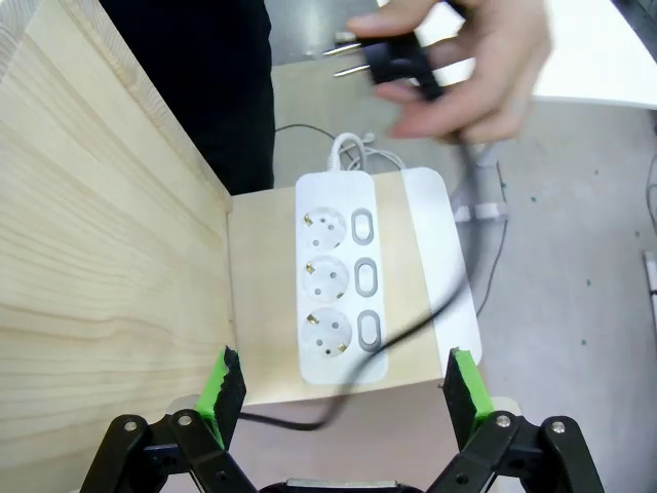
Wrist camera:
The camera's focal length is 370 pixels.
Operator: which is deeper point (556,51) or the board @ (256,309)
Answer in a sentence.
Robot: Between point (556,51) and the board @ (256,309), the one lying at greater depth is point (556,51).
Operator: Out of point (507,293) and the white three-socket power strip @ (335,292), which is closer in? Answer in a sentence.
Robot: Of the white three-socket power strip @ (335,292) and point (507,293), the one nearer the lens is the white three-socket power strip @ (335,292).
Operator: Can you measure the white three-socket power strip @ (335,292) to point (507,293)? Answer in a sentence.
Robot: Taking depth into account, the white three-socket power strip @ (335,292) and point (507,293) are 117.1 cm apart.
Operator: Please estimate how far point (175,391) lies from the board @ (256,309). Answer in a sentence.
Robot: Measured point to point, point (175,391) and the board @ (256,309) are 14.6 cm apart.
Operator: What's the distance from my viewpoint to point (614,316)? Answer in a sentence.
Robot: Point (614,316) appears at a camera distance of 120.3 cm.
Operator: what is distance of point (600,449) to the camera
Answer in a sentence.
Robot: The range from the camera to point (600,449) is 106.7 cm.
